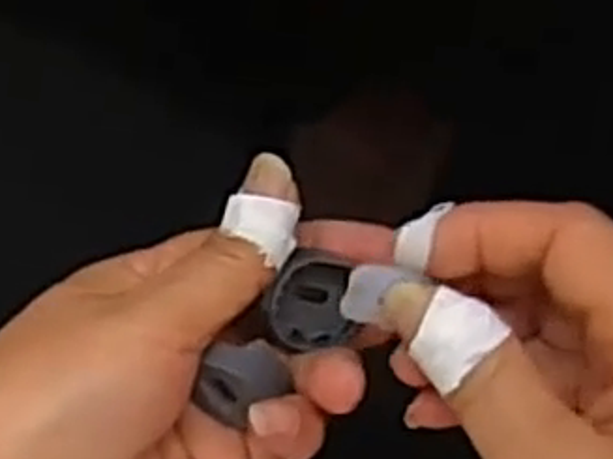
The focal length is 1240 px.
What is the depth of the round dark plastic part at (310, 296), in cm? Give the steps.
Edges: (310, 250), (310, 354)
Real size ≈ 2.7 cm
Size in pixels = 354 - 250 = 104 px
Distance = focal length × real size / size in pixels = 1240 × 2.7 / 104 = 32.2 cm
